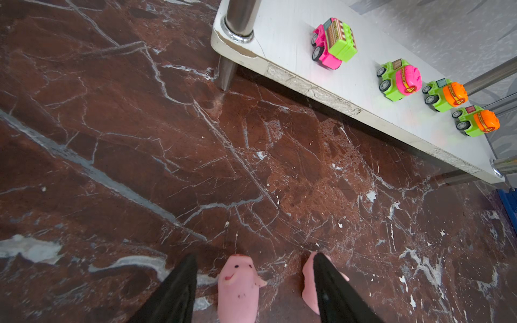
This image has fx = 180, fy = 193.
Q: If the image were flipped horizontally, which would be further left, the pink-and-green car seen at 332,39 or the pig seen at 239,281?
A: the pink-and-green car
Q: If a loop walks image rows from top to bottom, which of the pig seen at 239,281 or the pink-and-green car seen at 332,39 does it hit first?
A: the pink-and-green car
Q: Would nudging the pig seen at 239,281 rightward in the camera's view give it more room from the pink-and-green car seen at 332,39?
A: no
